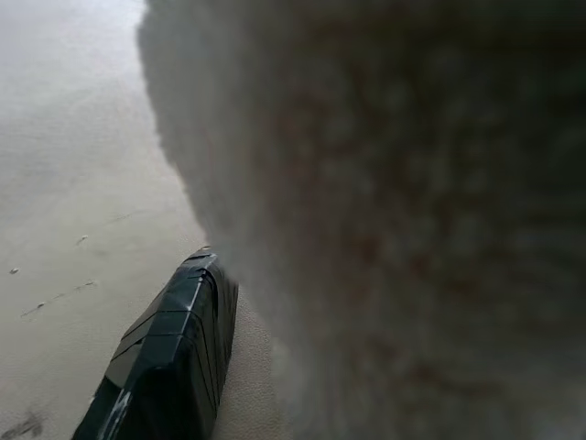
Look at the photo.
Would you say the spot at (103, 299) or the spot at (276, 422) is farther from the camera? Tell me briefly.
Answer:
The farther one is the spot at (103, 299).
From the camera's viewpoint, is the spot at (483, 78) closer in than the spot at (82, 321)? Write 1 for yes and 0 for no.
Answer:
1
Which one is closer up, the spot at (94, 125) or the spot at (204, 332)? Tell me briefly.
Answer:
Looks like the spot at (204, 332).
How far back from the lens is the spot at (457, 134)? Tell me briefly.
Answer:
Its depth is about 79 mm.
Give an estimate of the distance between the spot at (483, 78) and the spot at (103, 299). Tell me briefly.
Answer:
That's roughly 106 mm.
